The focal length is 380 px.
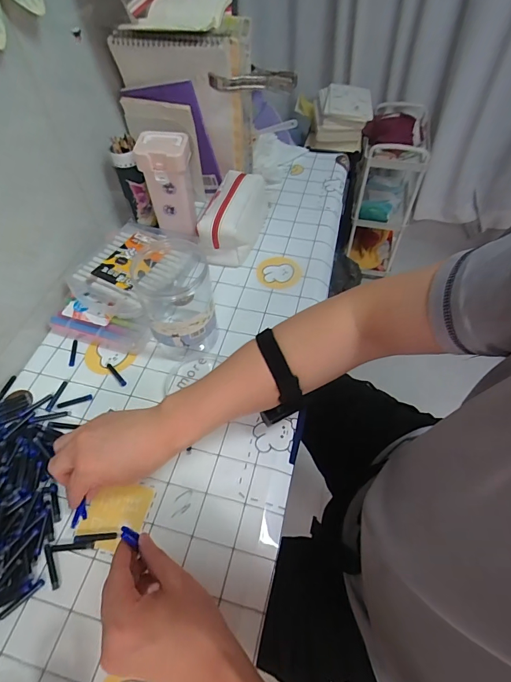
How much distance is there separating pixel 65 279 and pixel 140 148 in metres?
0.243

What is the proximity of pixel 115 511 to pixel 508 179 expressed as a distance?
1.913m

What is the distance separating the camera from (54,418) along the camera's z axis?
0.517 metres

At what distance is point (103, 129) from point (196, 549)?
2.230 ft

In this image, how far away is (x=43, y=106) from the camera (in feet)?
1.783

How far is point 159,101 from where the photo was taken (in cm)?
67.2

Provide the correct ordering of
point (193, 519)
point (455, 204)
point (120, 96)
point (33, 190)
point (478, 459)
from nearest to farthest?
point (478, 459)
point (193, 519)
point (33, 190)
point (120, 96)
point (455, 204)

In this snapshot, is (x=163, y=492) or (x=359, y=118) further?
(x=359, y=118)

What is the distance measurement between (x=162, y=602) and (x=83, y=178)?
24.97 inches

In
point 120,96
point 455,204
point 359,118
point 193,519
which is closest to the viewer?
point 193,519

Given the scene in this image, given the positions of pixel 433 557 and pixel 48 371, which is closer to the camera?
pixel 433 557

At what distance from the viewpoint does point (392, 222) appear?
157.1 centimetres

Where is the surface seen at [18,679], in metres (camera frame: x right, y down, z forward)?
(-0.225, 0.322, 0.360)

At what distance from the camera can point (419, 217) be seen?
75.75 inches

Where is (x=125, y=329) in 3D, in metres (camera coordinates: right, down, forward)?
(-0.201, -0.017, 0.587)

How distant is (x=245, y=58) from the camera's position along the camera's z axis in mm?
644

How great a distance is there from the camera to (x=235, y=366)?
0.422 meters

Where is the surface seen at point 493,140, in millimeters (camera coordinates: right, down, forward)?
(1025, -861, 1631)

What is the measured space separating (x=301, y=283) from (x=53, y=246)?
41.8 cm

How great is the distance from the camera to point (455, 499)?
314 millimetres

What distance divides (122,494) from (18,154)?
48.0 cm

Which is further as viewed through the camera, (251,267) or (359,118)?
(359,118)

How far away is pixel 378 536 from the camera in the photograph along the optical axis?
1.353 ft
